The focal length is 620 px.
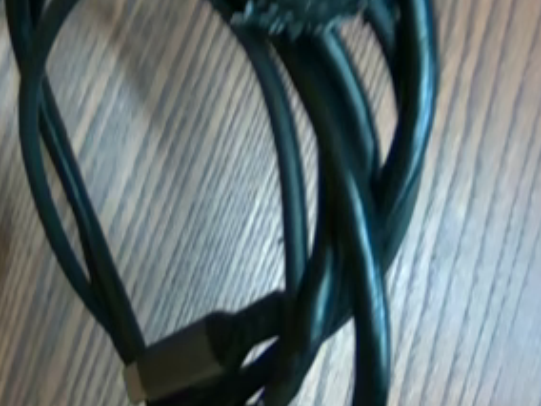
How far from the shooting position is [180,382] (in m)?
0.11

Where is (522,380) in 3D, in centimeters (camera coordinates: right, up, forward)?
(9.6, -6.9, 25.8)

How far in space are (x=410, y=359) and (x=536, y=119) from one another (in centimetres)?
9.9

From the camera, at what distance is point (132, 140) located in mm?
181

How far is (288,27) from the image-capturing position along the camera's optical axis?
0.286 ft

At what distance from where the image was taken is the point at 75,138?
173mm

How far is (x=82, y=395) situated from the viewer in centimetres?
18.0

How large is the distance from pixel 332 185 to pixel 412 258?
145 millimetres

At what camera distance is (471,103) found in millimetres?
233

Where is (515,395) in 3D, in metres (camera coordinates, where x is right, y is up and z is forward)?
(0.093, -0.075, 0.257)

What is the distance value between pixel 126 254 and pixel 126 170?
0.03 meters

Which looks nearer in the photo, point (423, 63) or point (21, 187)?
point (423, 63)

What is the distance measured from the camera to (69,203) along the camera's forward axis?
172 mm

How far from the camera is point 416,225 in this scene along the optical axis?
0.748 feet

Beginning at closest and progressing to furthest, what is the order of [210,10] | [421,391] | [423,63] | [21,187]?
[423,63], [21,187], [210,10], [421,391]

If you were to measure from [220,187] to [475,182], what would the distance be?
0.10m

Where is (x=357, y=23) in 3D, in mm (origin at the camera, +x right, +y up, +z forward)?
(27, 57, 211)

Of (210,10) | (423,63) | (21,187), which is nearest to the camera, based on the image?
(423,63)

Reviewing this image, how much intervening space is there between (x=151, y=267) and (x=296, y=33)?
0.12m

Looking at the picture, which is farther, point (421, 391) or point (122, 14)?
point (421, 391)

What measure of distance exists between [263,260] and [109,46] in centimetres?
8.2

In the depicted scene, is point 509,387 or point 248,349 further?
point 509,387

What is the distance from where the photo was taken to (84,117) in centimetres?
17.4
